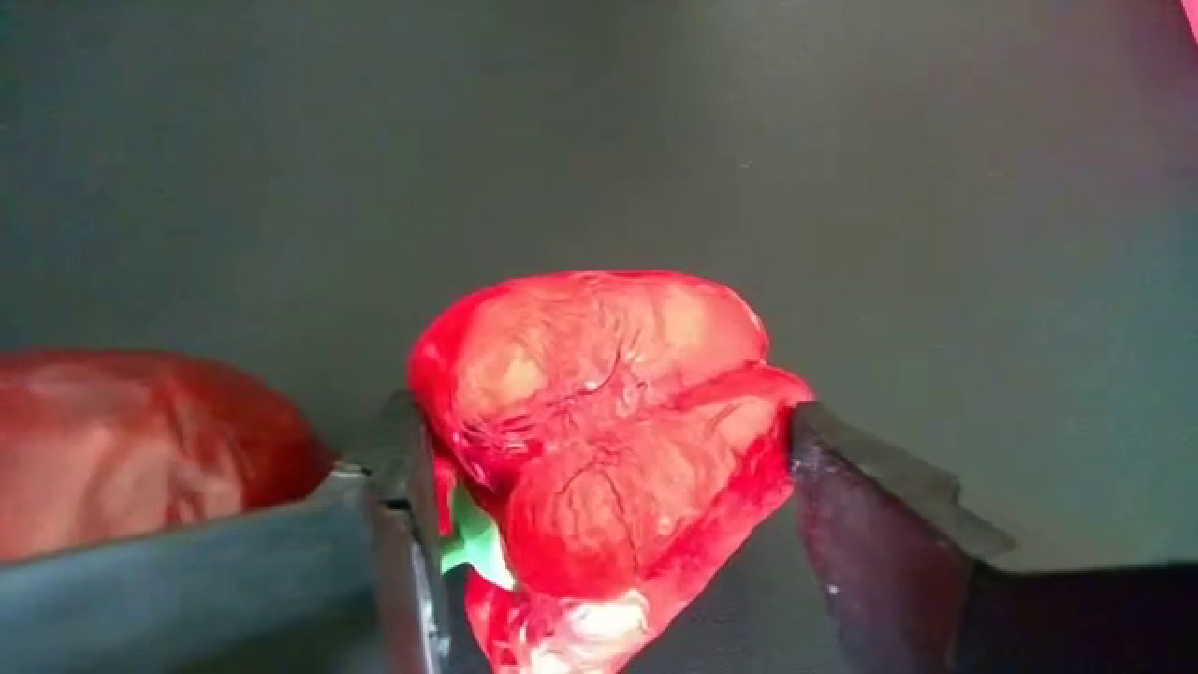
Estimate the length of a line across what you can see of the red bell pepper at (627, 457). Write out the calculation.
Real size ≈ 5.8 cm
Edges: (581, 272), (670, 623)
Apparent size = √((670 − 581)² + (623 − 272)²) = 362 px
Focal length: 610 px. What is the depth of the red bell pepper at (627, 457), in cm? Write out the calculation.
Depth = focal length × real size ÷ apparent size = 610 × 5.8 ÷ 362 = 9.8 cm
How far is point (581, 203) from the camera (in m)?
0.16
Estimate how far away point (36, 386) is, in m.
0.07
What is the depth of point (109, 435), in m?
0.07
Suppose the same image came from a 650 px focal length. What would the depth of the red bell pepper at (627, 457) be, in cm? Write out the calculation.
Depth = focal length × real size ÷ apparent size = 650 × 5.8 ÷ 362 = 10.4 cm
